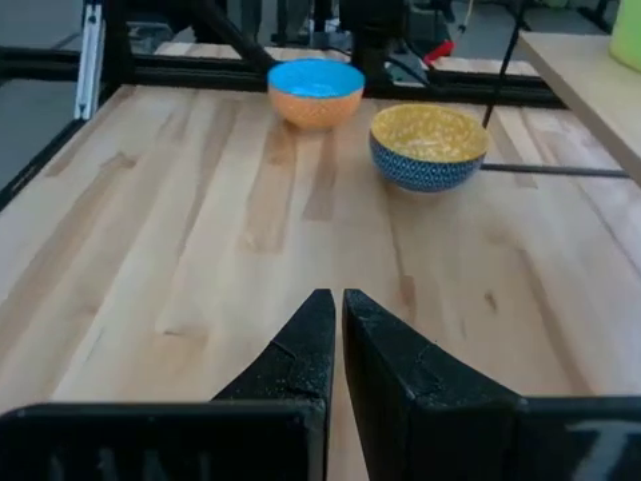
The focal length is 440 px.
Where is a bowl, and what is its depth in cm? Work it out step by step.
Pixel: (428, 139)
Opposite edges: (370, 148), (486, 148)
Span in pixels = 486 − 370 = 116 px
True span ≈ 11.9 cm
Distance = focal length × true span / span in pixels = 440 × 11.9 / 116 = 45.1 cm
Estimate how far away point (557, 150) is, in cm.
53.1
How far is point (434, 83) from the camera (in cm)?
62.7
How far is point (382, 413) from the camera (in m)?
0.07
